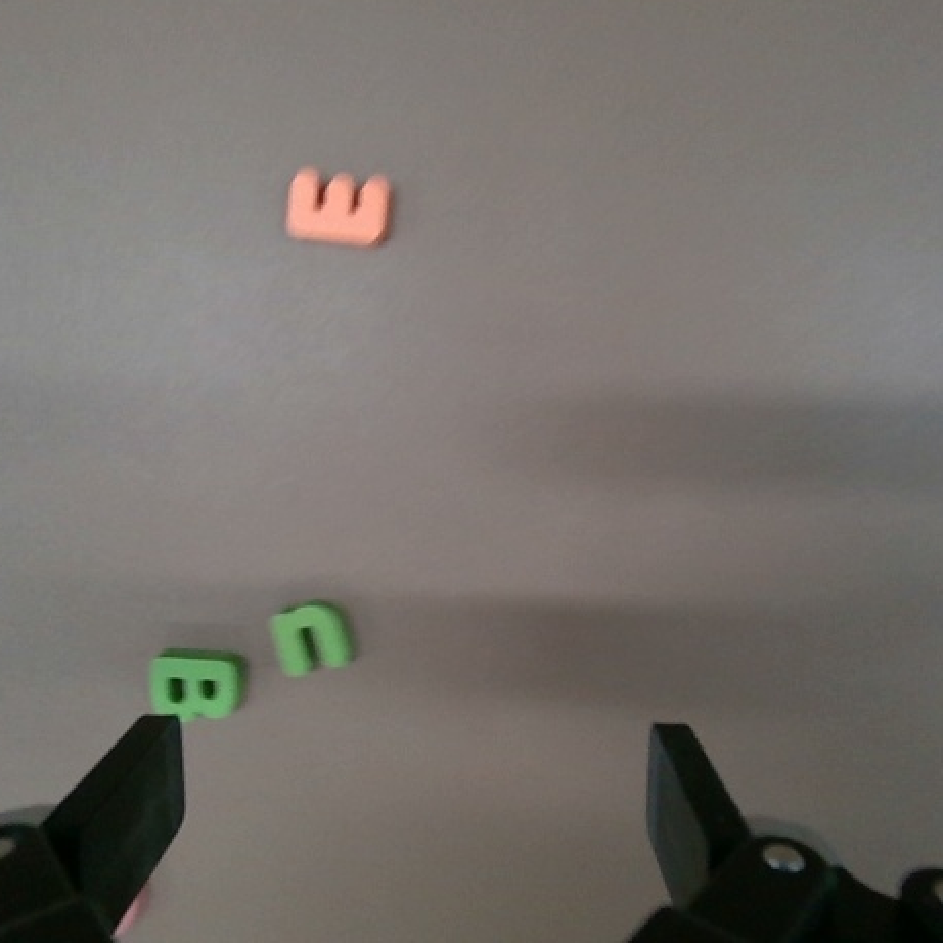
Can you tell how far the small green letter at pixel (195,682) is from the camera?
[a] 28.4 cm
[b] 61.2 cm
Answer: [a] 28.4 cm
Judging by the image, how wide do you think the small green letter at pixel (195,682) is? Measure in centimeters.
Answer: 2.4 cm
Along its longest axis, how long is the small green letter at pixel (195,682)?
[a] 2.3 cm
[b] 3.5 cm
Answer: [b] 3.5 cm
